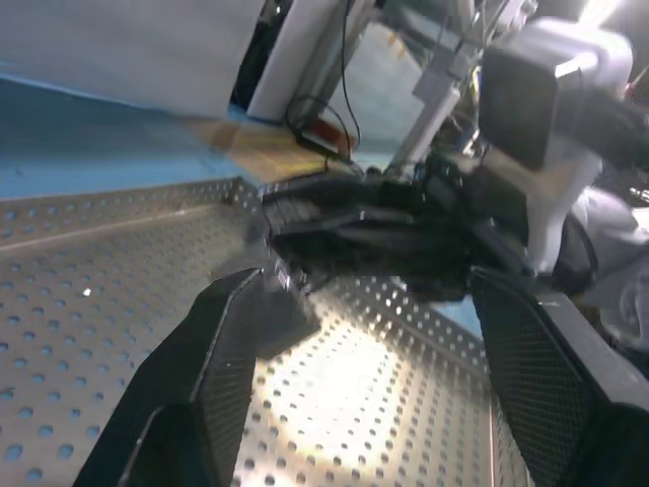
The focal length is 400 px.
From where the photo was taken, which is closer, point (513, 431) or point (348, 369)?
point (513, 431)

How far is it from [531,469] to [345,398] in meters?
0.252

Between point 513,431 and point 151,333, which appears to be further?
point 151,333

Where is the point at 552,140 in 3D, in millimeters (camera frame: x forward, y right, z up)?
(138, 79, 37)

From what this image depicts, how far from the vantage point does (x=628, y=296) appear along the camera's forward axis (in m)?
0.230

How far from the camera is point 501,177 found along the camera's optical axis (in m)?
0.164

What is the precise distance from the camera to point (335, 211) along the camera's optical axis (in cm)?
15.7

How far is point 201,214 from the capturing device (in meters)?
0.458

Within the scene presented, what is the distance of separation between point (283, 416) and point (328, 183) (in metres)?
0.180

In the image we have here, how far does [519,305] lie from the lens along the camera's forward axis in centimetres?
8.0

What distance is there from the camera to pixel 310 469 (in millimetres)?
240

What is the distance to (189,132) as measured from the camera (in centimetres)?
69.4

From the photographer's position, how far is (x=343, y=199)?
162mm

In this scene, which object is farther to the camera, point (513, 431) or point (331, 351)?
point (331, 351)

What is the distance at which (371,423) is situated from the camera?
11.85 inches

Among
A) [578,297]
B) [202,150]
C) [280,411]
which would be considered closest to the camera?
[578,297]

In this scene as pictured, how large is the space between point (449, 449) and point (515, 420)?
270 mm

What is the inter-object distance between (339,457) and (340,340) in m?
0.128

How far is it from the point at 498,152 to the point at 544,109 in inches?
1.45

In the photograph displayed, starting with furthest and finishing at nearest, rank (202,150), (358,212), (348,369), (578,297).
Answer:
(202,150), (348,369), (578,297), (358,212)

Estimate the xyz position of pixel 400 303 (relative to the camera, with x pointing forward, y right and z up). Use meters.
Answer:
(0.476, 0.088, -0.070)

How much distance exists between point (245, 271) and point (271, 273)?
0.030 meters

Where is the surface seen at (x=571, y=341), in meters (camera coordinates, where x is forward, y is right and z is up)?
(0.068, 0.042, -0.017)
